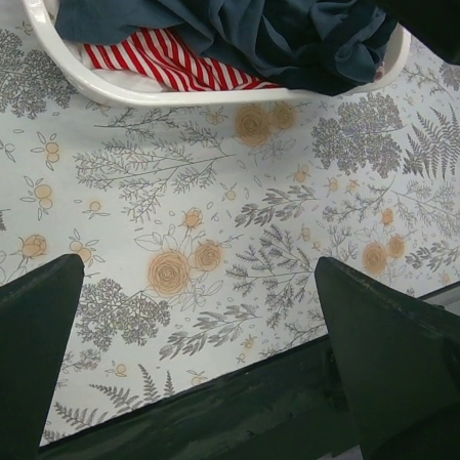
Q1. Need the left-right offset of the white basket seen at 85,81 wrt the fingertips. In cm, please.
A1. left by 7.3cm

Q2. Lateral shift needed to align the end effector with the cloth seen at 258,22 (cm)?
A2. right by 4.2cm

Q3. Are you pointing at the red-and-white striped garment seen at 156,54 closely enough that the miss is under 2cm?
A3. no

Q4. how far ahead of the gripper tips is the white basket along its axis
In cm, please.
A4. 14.7cm

